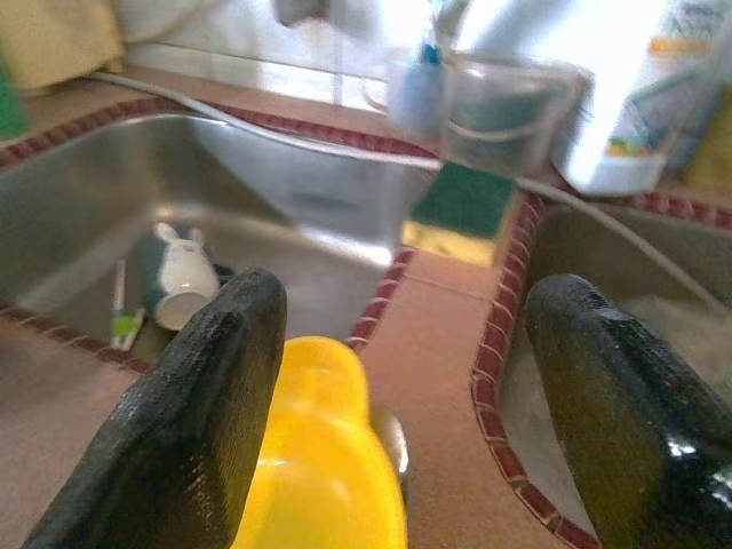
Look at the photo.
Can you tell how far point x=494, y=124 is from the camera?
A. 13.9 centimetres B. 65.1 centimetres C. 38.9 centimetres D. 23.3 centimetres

C

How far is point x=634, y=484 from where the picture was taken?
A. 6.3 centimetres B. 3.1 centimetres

A

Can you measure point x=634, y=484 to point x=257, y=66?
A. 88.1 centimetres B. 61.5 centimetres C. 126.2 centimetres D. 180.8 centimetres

B

